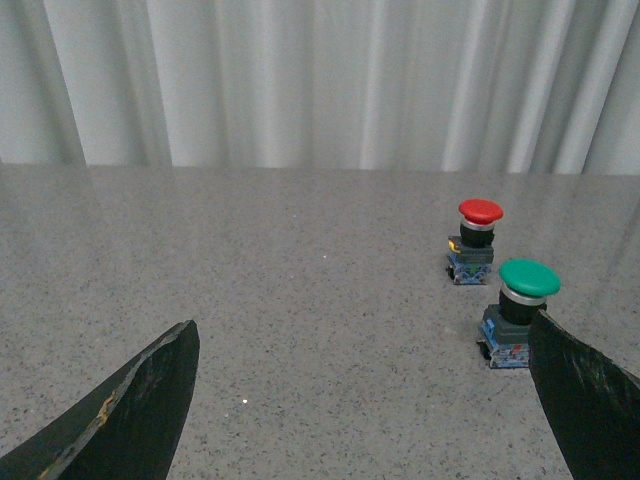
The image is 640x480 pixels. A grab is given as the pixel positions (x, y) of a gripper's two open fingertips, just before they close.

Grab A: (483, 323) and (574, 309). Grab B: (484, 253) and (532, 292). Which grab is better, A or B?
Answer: A

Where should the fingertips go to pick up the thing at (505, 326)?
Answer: [[487, 287], [547, 333]]

